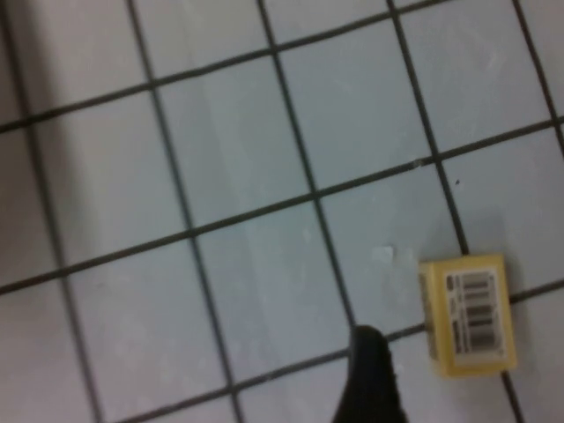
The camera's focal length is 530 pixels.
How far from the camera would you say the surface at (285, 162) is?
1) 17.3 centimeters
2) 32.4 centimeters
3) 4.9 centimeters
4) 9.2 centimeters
1
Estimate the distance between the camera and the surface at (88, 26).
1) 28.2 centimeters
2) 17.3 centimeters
2
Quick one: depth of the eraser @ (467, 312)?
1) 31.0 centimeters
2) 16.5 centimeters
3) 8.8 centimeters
2
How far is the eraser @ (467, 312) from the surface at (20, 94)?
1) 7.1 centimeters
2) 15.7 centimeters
2
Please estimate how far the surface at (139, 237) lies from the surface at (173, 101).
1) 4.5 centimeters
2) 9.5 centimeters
1
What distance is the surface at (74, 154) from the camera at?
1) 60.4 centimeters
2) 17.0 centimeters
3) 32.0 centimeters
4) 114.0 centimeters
2
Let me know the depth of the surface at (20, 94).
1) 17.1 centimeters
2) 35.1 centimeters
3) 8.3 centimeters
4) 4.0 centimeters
1
